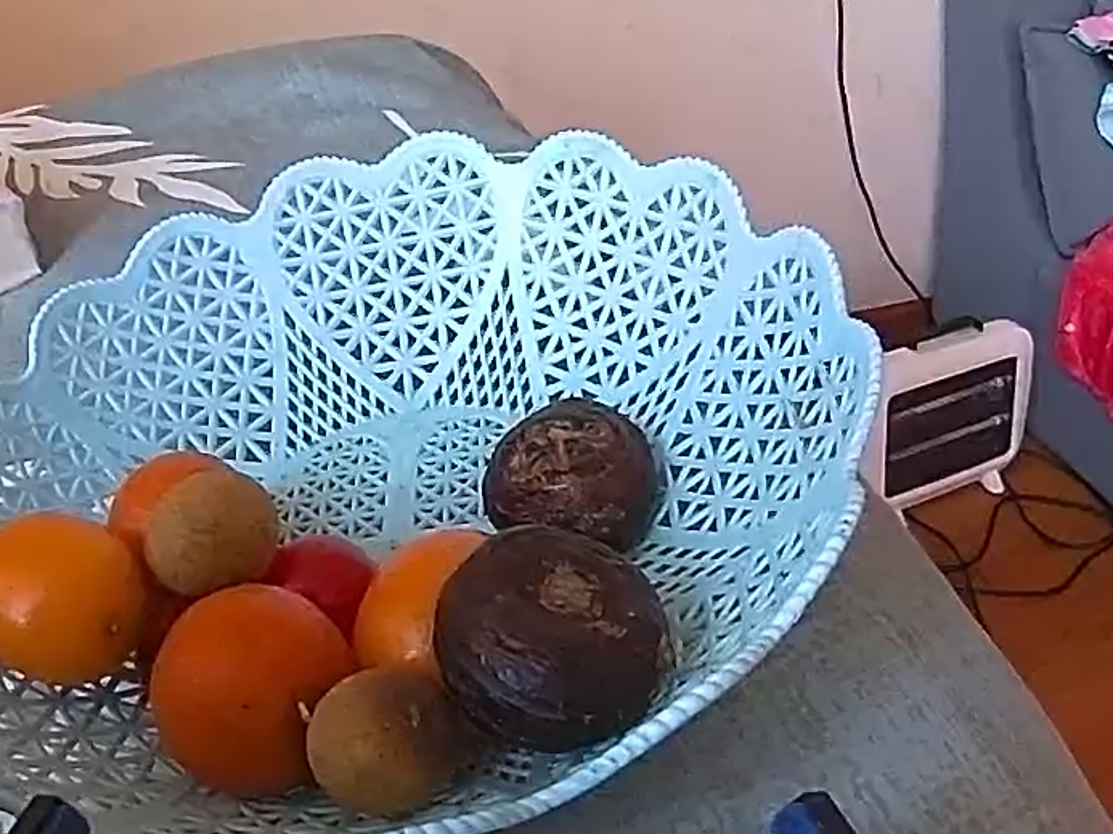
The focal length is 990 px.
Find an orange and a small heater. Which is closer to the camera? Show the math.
Orange: pixel (240, 680), depth ≈ 16.9 cm
Small heater: pixel (954, 396), depth ≈ 115.1 cm
Comparison: 16.9 < 115.1
Answer: orange
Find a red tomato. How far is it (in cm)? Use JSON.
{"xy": [330, 571], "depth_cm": 20.2}
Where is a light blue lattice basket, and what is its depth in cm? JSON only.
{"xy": [355, 338], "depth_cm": 28.1}
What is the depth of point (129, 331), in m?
0.270
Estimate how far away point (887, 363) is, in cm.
109.0
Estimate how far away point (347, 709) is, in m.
0.163
